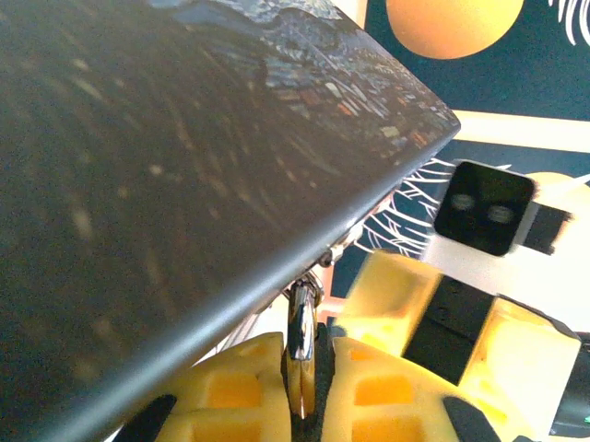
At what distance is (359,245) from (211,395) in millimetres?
585

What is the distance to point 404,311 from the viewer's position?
112 millimetres

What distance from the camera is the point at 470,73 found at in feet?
1.709

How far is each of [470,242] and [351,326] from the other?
0.094 m

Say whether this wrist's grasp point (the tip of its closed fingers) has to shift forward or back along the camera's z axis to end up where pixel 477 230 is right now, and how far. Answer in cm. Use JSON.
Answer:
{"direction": "forward", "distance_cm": 9.0}

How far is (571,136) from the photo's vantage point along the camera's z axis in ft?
1.694

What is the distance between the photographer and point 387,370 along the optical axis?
2.86 inches

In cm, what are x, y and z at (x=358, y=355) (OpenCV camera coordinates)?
(1.4, 2.9, 7.9)

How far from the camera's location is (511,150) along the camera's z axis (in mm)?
540

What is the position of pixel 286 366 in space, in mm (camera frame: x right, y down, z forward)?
(-1, 29, 74)

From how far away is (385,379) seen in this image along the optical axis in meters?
0.071

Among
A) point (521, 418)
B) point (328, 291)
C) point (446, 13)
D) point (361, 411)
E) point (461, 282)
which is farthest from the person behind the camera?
point (328, 291)

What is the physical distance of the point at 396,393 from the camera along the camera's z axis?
0.229ft

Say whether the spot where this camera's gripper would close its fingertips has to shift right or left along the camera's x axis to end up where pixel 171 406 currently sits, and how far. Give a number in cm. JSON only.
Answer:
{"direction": "left", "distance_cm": 2.1}

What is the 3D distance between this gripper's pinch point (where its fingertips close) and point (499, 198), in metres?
0.140

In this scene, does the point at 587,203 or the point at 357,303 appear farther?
the point at 587,203

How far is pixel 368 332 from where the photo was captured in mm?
125

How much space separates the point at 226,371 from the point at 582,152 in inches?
24.92

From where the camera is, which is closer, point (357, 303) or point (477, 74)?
point (357, 303)

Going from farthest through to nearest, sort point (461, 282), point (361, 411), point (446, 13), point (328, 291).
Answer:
point (328, 291) → point (446, 13) → point (461, 282) → point (361, 411)

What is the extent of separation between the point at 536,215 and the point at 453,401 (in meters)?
0.153

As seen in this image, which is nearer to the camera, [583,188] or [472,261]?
[472,261]

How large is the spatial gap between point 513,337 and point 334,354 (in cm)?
6.6

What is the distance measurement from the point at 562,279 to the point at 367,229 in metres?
0.320

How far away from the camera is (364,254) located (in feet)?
2.105

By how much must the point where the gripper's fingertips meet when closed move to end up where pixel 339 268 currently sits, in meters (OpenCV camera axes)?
(0.082, 0.048, 0.566)

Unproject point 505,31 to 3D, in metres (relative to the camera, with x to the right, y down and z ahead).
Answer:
(0.292, -0.263, 0.496)
